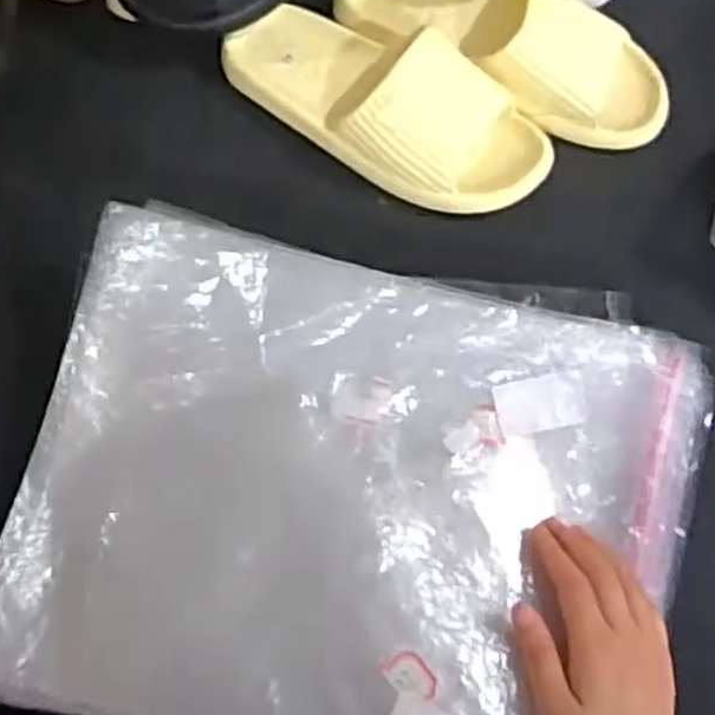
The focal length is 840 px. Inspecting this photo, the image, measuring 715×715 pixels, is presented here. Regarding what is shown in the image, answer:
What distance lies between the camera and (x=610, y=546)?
1.687 feet

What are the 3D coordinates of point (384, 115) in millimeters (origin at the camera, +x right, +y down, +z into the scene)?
(19, -169, 590)

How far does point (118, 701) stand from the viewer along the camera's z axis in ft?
1.443

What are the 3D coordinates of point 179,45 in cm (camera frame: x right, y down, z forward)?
(-13.6, -23.7, 63.8)

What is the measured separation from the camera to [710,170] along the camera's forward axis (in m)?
0.629

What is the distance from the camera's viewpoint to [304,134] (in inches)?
24.75

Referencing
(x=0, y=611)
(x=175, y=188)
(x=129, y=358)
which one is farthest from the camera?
(x=175, y=188)

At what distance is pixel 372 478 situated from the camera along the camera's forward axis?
500mm

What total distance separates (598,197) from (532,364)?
0.554 feet

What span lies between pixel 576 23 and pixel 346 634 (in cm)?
45.5

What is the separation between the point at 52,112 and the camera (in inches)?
23.51

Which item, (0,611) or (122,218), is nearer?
(0,611)

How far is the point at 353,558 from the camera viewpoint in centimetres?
48.6

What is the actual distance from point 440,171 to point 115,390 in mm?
276

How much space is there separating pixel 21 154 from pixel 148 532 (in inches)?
11.30

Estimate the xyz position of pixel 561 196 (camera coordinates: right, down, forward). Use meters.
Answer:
(0.151, -0.119, 0.628)

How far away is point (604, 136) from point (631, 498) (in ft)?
0.907

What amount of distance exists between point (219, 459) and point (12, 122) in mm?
288

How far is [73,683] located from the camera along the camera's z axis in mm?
442

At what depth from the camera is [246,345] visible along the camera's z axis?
519 mm

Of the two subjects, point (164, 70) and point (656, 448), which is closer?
point (656, 448)

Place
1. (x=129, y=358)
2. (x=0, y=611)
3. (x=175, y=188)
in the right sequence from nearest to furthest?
(x=0, y=611)
(x=129, y=358)
(x=175, y=188)

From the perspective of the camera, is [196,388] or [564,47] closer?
[196,388]
